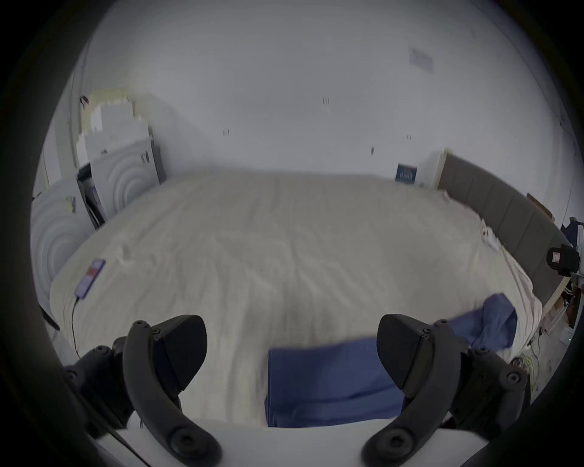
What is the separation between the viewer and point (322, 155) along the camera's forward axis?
104.0cm

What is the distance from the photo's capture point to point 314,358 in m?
0.227

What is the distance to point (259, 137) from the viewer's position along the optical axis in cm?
98.9

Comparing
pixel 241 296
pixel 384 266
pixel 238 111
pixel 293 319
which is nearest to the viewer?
pixel 293 319

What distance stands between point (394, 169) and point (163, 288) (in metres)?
1.396

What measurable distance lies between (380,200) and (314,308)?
2.026 ft

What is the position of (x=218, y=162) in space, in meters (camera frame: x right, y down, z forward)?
(-0.529, -0.511, 1.093)

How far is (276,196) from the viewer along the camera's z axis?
69.1 centimetres

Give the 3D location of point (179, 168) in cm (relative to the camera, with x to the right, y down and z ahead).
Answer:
(-89.6, -52.0, 111.0)

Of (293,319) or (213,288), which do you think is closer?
(293,319)

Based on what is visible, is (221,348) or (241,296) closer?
(221,348)

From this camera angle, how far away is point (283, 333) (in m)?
0.266

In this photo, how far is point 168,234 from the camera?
46.2 cm

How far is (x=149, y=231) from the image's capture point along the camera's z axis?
18.49 inches

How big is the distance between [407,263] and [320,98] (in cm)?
100.8

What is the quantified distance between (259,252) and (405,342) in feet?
1.277

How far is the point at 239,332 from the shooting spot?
261 mm

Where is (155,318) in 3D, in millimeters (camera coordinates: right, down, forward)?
(-277, 172, 248)

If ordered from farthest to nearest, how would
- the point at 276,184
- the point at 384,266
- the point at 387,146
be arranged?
1. the point at 387,146
2. the point at 276,184
3. the point at 384,266

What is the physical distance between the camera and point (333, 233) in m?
0.496

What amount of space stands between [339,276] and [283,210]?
0.318 metres

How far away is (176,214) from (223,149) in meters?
0.694
